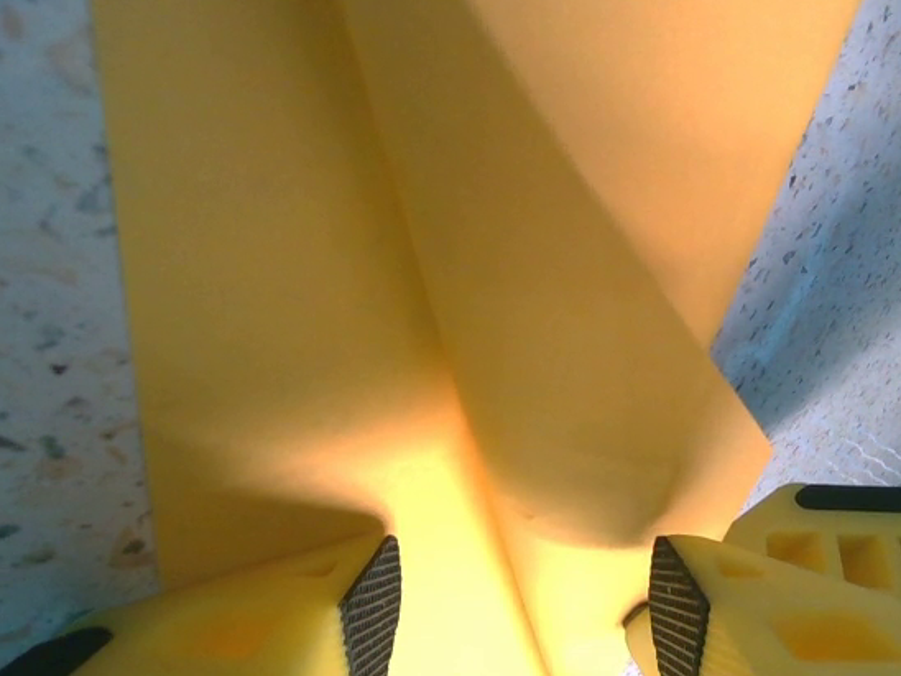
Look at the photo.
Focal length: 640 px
To line up on the paper at pixel column 444, row 183, the camera view shows the gripper should go up.
The side offset from the fingertips to the paper at pixel column 444, row 183 works out to 0.8 cm left.
